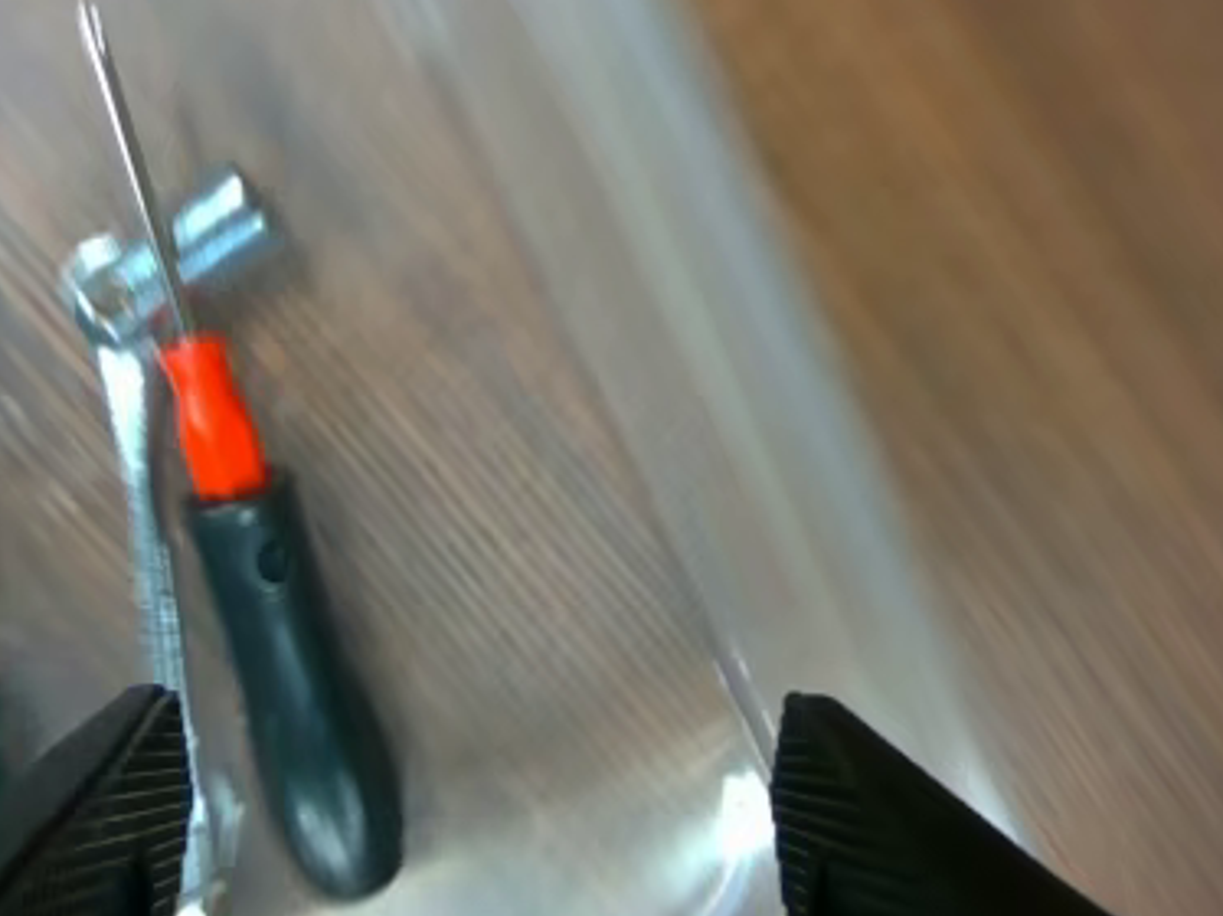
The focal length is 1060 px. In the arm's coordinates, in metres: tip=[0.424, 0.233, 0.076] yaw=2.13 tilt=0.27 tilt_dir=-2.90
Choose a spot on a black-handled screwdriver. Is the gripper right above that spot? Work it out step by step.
Black-handled screwdriver: pixel (322, 760)
Where the gripper would land: (441, 465)
Offset right in the picture ≈ -0.020 m
Offset up in the picture ≈ -0.047 m
Picture right, in the arm's axes = (cos(yaw), sin(yaw)) = (cos(2.13), sin(2.13)) = (-0.531, 0.848)
Picture up, in the arm's axes = (-sin(yaw), cos(yaw)) = (-0.848, -0.531)
Move = offset right × picture right + offset up × picture up = -0.020 × (-0.531, 0.848) + (-0.047) × (-0.848, -0.531) = (0.050, 0.008) m
New position = tip + move = (0.424, 0.233) + (0.050, 0.008) = (0.474, 0.241) m
Length of the move = √(0.050² + 0.008²) = 0.051 m
Lined up (within 0.02 m)? 0.051 ≥ 0.02, so no
